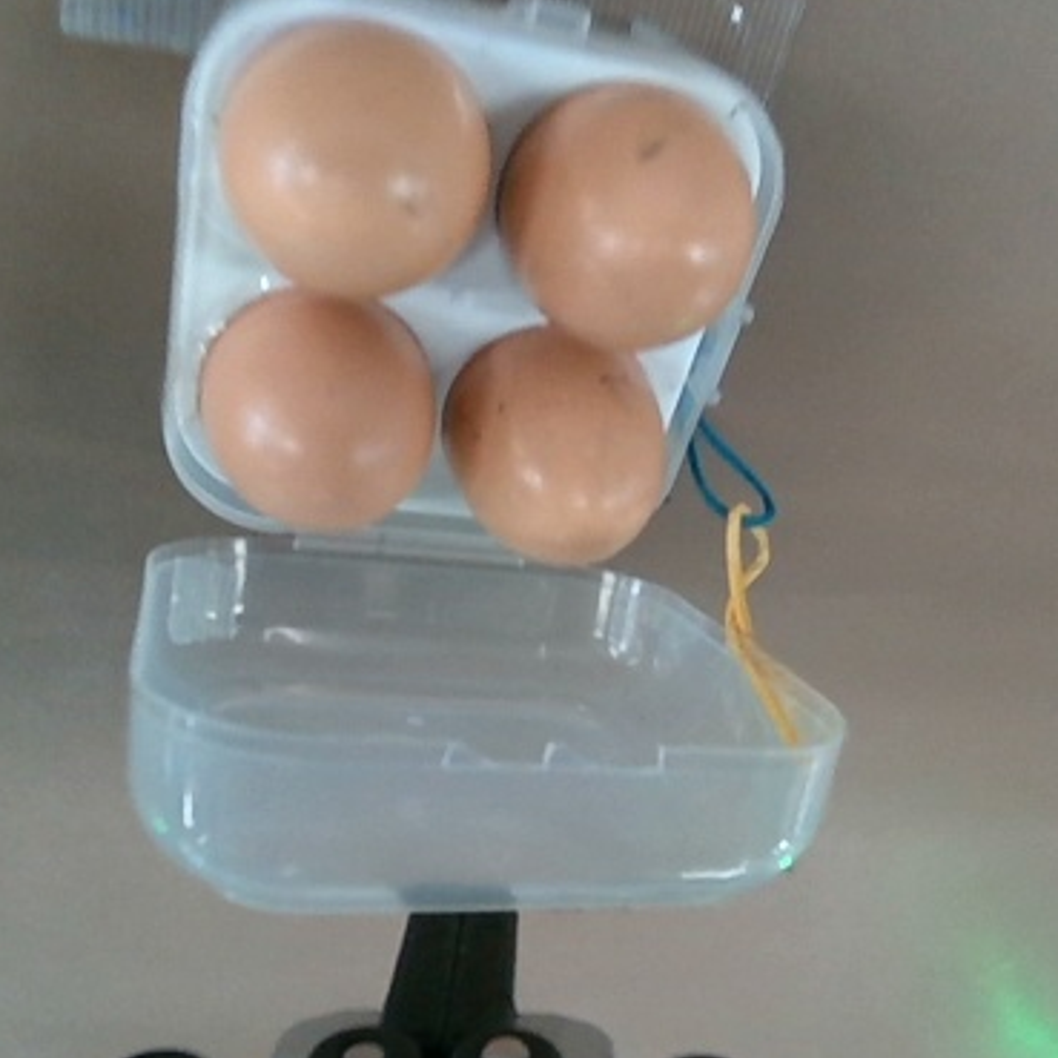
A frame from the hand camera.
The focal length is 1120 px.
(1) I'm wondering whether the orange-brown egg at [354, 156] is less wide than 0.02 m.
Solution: No.
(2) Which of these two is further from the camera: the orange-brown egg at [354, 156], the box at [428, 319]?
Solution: The box.
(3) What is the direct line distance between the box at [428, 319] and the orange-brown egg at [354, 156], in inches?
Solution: 1.7 in.
